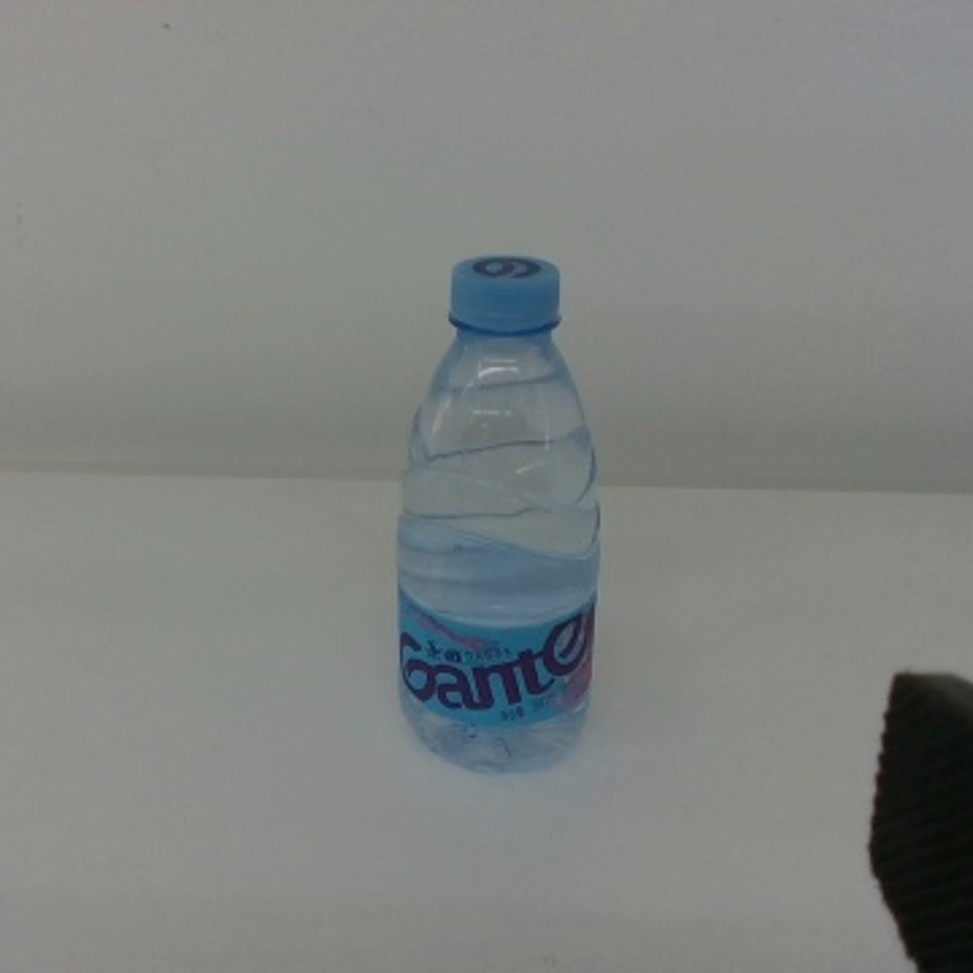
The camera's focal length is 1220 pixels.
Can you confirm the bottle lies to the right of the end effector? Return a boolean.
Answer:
True
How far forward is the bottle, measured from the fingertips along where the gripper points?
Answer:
225 millimeters
